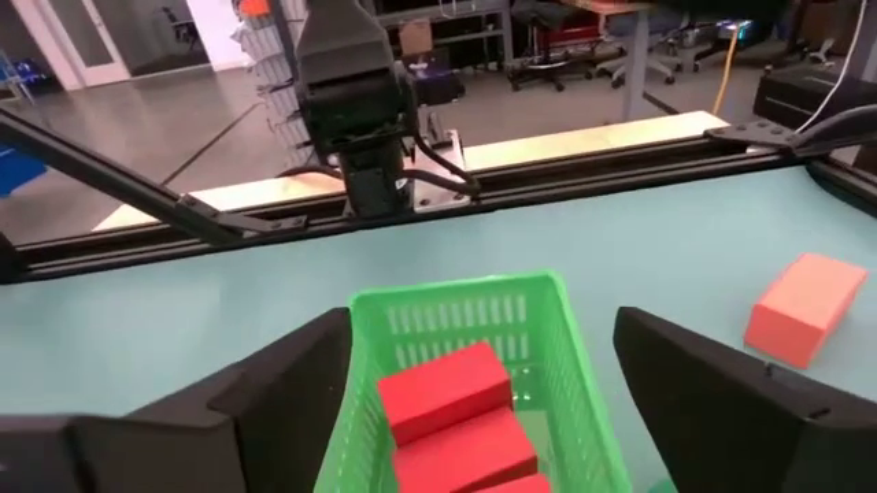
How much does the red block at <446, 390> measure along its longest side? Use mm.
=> 55 millimeters
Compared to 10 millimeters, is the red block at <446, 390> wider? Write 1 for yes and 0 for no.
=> 1
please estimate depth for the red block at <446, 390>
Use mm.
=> 191 millimeters
